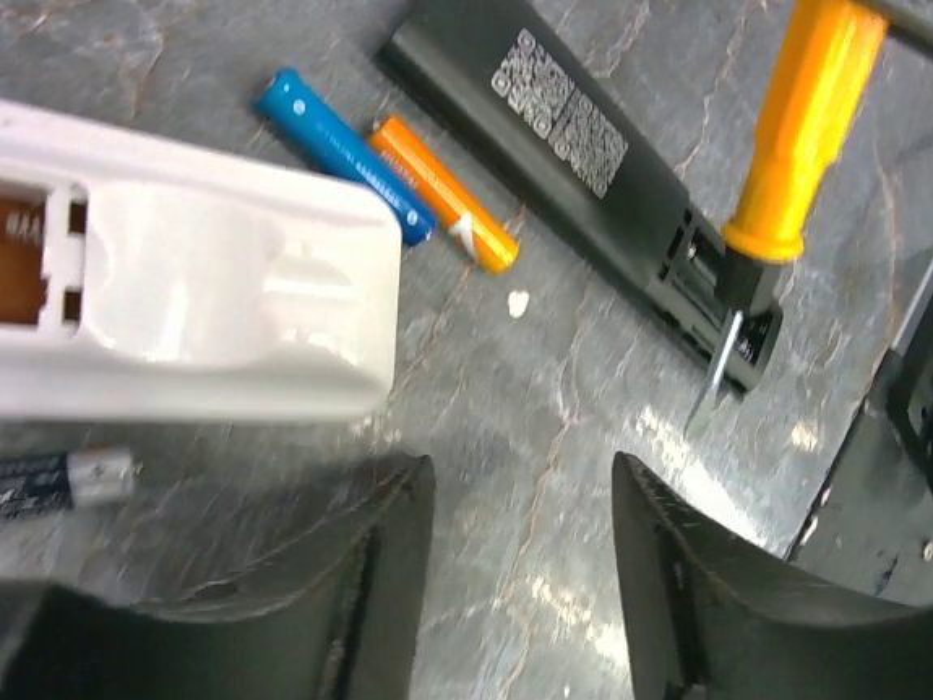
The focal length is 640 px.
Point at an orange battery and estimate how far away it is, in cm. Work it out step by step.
Pixel: (447, 216)
Edge pixels: (380, 126), (508, 265)
Apparent size = √((508 - 380)² + (265 - 126)²) = 189 px
True size ≈ 4.2 cm
Depth = focal length · true size / apparent size = 640 · 4.2 / 189 = 14.2 cm
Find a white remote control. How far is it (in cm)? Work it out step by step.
Pixel: (195, 293)
Edge pixels: (198, 420), (201, 150)
Apparent size = √((201 - 198)² + (420 - 150)²) = 270 px
True size ≈ 4.7 cm
Depth = focal length · true size / apparent size = 640 · 4.7 / 270 = 11.1 cm
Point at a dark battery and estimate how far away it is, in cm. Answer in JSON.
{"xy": [65, 479], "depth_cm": 10.6}
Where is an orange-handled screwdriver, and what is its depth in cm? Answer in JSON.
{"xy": [804, 130], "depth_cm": 12.7}
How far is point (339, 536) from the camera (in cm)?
9.6
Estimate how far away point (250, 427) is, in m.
0.130
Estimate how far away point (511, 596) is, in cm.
16.8
